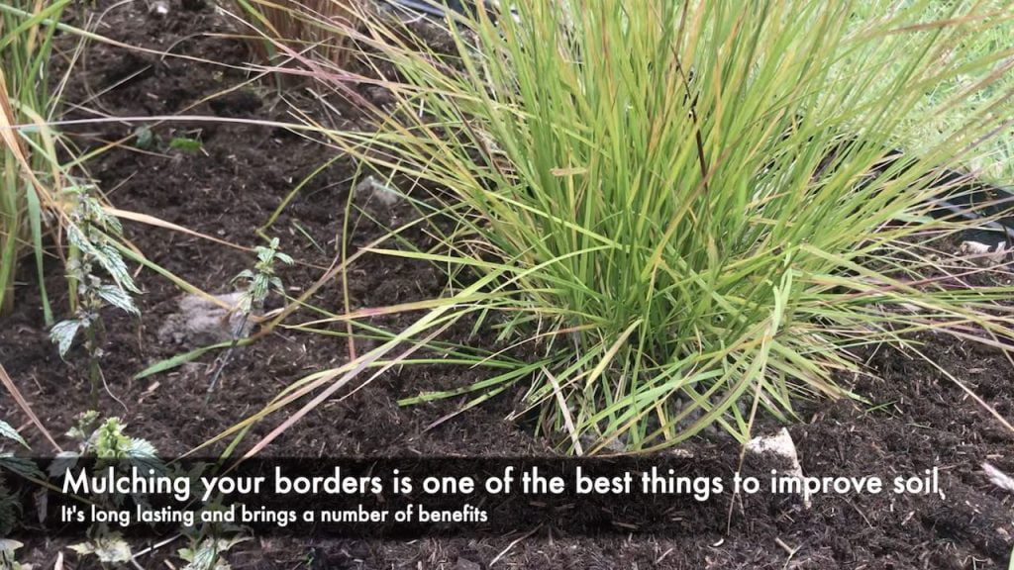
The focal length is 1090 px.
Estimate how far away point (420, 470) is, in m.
0.835
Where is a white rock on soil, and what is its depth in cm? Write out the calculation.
Pixel: (204, 322)
Opposite edges: (158, 330), (250, 320)
Span in the image = √((250 - 158)² + (330 - 320)²) = 93 px
Physical span ≈ 8.0 cm
Distance from the camera = focal length · physical span / span in the image = 1090 · 8.0 / 93 = 93.8 cm
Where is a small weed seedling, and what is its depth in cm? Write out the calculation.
Pixel: (88, 281)
Opposite edges: (88, 188), (92, 403)
Span in the image = √((92 - 88)² + (403 - 188)²) = 215 px
Physical span ≈ 15.7 cm
Distance from the camera = focal length · physical span / span in the image = 1090 · 15.7 / 215 = 79.6 cm
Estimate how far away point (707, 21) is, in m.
0.790
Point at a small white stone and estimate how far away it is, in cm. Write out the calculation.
Pixel: (780, 450)
Opposite edges: (764, 436), (811, 505)
Span in the image = √((811 - 764)² + (505 - 436)²) = 83 px
Physical span ≈ 6.5 cm
Distance from the camera = focal length · physical span / span in the image = 1090 · 6.5 / 83 = 85.4 cm
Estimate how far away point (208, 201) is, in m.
1.046
